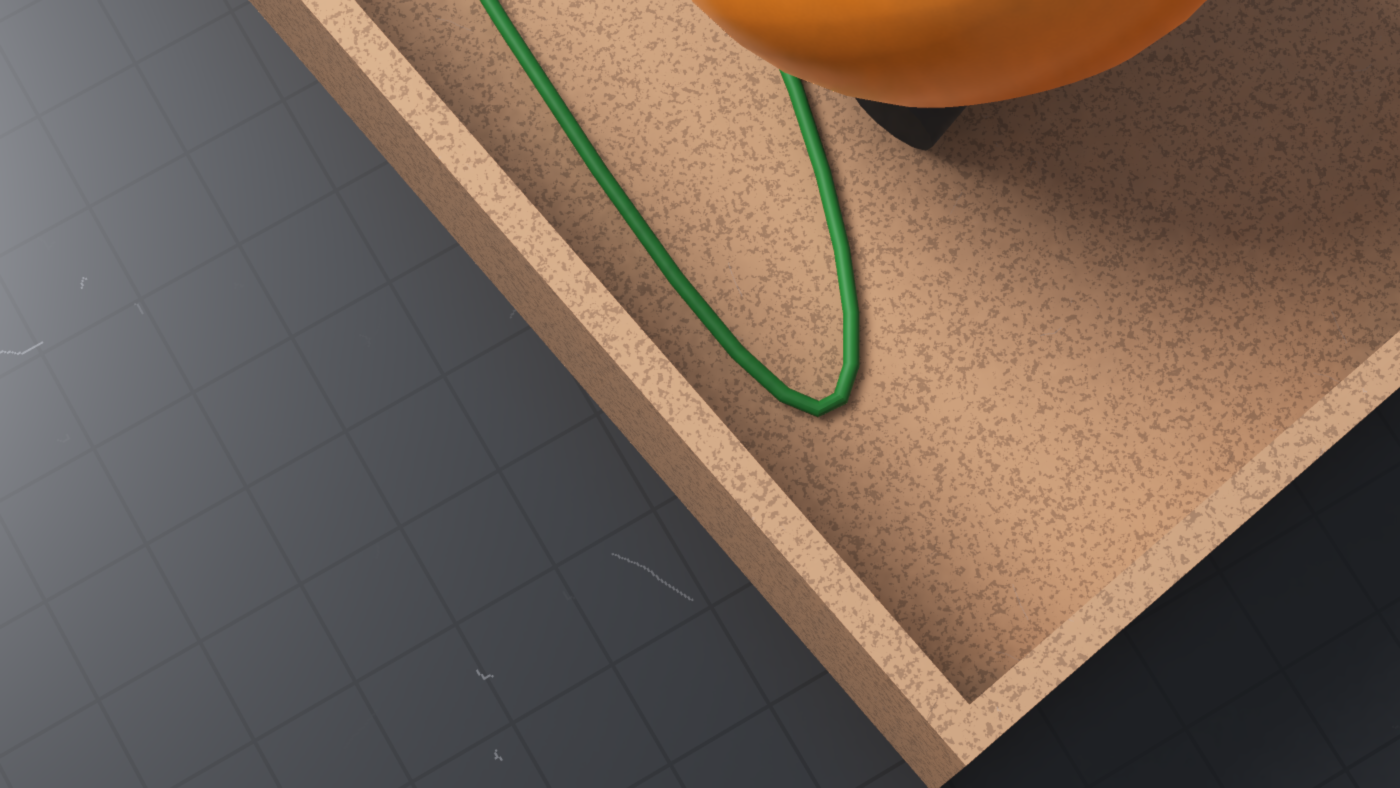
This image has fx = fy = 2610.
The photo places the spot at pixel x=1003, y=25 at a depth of 49.4 cm.
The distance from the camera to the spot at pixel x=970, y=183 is 61.2 cm.
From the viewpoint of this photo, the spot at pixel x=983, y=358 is 60.3 cm away.
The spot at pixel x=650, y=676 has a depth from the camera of 59.0 cm.
